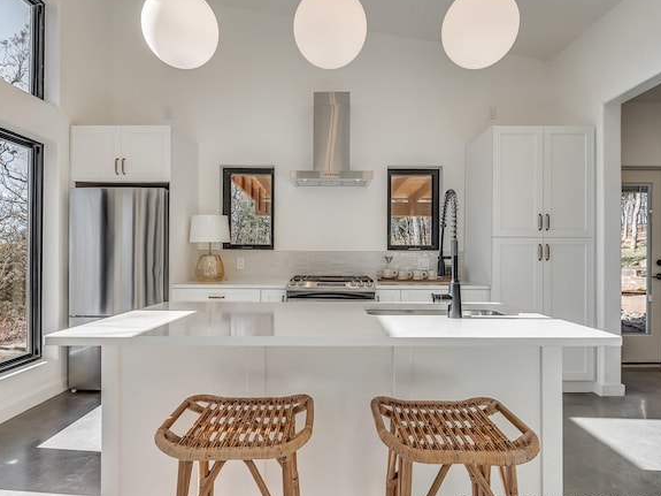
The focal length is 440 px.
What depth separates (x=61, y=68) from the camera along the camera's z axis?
3451mm

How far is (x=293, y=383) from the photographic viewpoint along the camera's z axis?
1.75 metres

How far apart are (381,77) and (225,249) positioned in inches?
91.1

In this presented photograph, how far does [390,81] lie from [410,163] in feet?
2.79

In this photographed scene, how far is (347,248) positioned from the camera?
4.42 meters

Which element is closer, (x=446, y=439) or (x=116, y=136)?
(x=446, y=439)

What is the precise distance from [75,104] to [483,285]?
3.78 m

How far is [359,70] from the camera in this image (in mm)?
4366

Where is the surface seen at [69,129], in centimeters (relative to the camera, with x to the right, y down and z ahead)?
(-216, -98, 359)

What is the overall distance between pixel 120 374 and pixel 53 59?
2.93 meters

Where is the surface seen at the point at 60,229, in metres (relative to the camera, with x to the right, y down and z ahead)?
(-2.15, -0.15, 3.46)

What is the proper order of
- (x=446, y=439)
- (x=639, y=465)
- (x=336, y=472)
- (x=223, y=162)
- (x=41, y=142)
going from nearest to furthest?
(x=446, y=439)
(x=336, y=472)
(x=639, y=465)
(x=41, y=142)
(x=223, y=162)

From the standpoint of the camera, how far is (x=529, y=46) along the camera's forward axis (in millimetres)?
4111

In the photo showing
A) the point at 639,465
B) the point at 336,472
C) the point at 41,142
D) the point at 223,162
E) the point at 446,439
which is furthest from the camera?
the point at 223,162

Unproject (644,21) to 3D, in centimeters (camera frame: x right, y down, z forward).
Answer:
(220, -159, 308)

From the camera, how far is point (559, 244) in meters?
3.67

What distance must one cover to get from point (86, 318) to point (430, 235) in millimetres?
3172

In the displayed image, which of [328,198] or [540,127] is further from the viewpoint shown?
[328,198]

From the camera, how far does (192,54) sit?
1775 mm

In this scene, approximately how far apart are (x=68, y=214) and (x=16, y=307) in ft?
2.66

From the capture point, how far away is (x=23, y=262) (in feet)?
10.8

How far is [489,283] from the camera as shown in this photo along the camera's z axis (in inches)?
147

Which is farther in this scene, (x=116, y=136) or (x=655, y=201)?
(x=655, y=201)
